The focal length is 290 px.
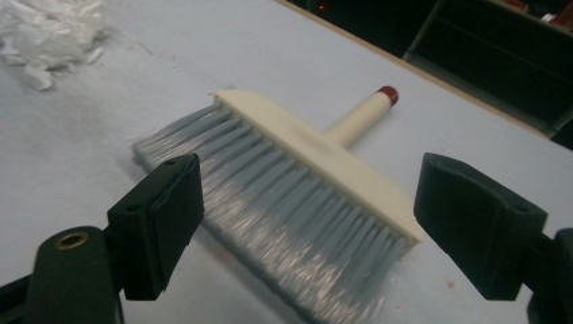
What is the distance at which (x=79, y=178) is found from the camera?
0.152 m

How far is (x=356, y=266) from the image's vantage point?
14.6 centimetres

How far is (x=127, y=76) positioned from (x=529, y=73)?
1.670 meters

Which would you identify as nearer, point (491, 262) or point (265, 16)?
point (491, 262)

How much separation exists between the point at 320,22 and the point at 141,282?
0.545m

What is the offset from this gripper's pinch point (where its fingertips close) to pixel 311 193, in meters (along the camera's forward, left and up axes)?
(0.058, -0.006, -0.012)

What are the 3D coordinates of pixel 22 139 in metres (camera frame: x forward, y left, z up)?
(0.159, 0.143, 0.012)

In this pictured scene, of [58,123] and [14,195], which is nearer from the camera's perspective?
[14,195]

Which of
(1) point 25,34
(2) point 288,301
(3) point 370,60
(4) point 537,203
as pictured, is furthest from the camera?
(3) point 370,60

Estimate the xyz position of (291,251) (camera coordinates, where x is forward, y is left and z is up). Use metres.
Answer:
(0.144, -0.003, -0.044)

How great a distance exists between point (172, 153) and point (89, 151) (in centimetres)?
4.6

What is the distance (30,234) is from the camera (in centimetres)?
12.7

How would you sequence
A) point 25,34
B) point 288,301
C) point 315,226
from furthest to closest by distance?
point 25,34
point 315,226
point 288,301

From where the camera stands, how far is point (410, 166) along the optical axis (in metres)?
0.250

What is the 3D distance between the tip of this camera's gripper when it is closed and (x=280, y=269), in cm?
5.2

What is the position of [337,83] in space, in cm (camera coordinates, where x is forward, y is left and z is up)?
(32.3, -5.6, 8.7)

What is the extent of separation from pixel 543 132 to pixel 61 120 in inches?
71.69

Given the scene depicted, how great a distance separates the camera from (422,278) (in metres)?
0.171

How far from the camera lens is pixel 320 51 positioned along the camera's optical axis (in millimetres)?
377

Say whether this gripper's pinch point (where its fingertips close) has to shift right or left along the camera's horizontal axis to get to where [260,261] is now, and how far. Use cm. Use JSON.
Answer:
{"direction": "left", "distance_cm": 2.1}

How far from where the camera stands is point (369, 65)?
1.286 ft

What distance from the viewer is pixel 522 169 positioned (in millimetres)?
305

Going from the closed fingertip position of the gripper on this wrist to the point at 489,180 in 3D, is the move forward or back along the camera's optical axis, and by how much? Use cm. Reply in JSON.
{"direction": "back", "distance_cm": 3.6}

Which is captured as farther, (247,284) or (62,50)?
(62,50)

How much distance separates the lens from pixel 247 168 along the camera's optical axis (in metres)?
0.173

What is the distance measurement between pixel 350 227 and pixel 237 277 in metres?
0.066

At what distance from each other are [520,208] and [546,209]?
0.270 meters
